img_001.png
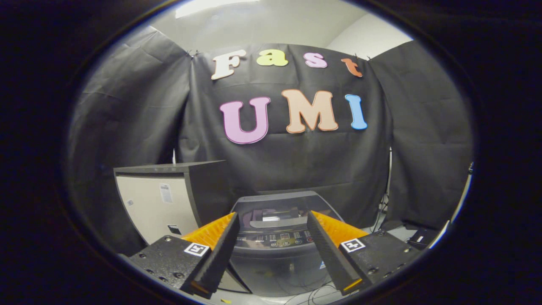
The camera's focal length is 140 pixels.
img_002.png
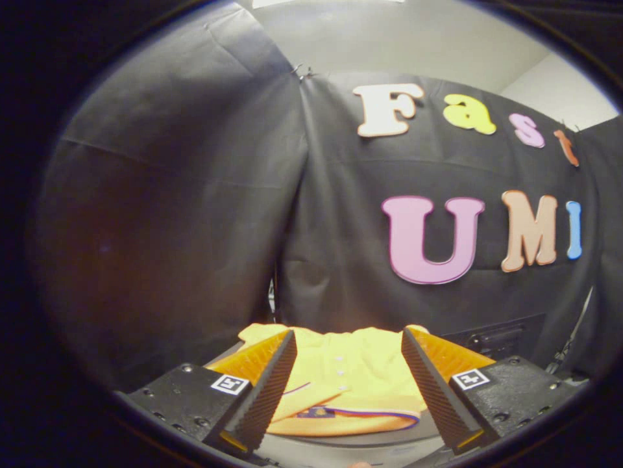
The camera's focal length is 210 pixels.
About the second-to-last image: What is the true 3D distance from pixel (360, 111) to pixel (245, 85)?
That's roughly 75.2cm.
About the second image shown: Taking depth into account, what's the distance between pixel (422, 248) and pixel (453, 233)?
Roughly 11.3cm.
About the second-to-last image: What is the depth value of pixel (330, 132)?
Looks like 73.8cm.
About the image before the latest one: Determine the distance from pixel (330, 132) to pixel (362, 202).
Somewhere around 58.3cm.
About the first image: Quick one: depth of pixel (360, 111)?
Close to 74.7cm.
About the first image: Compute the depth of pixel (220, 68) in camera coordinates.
About 70.5cm.
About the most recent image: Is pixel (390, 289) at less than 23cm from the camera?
Nope.
